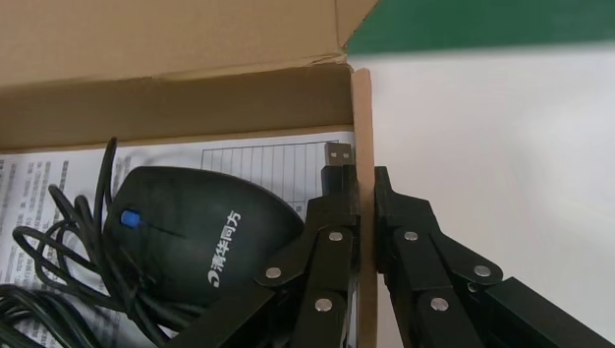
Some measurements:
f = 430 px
Prompt: camera to the spot at pixel <569, 39> longer than camera to the spot at pixel <277, 285>? Reply YES or NO.
Response: YES

Prompt: Q: distance between the sheet @ <40, 183> and the spot at pixel <476, 162> in metres?
Response: About 0.236 m.

Prompt: Would you say the spot at pixel <391, 135> lies more than 0.4 m from where the camera is? Reply YES or NO.
Response: NO

